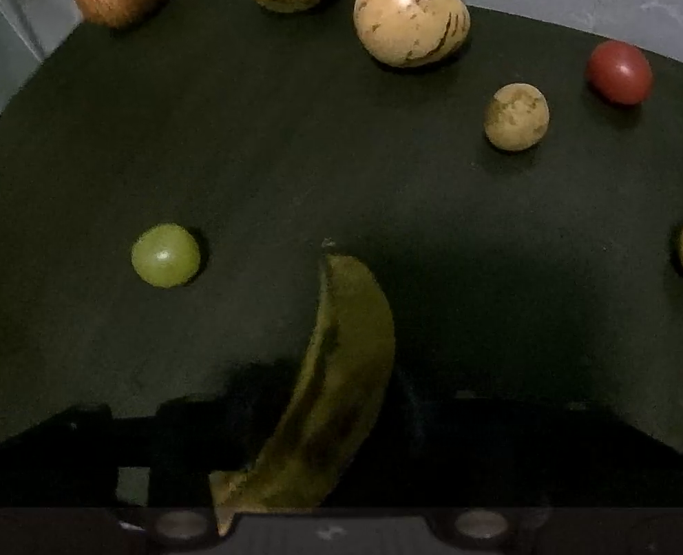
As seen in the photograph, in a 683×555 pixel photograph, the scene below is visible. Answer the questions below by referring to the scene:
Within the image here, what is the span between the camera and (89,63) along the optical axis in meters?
0.296

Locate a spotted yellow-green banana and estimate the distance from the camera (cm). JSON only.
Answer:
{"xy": [334, 381], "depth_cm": 14.5}

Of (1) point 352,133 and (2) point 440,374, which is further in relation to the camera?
(1) point 352,133

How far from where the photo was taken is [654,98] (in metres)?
0.201

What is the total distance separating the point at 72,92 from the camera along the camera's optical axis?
28.5 cm

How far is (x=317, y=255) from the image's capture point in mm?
200

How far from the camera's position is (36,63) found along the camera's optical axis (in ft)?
1.721

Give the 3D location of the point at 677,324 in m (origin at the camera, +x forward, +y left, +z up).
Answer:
(0.159, -0.124, -0.019)

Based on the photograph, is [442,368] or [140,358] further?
[140,358]

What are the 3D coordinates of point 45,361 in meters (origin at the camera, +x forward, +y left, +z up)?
(0.203, 0.134, -0.040)

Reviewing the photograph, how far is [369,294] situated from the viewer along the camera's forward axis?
0.166 m

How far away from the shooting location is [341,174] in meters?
0.214

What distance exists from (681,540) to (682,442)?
12.3 cm

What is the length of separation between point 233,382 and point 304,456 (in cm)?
5.6

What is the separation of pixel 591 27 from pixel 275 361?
23.0 centimetres

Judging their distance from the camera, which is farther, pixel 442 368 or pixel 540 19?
pixel 540 19

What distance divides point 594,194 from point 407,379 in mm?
106

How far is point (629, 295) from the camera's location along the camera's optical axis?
168 millimetres
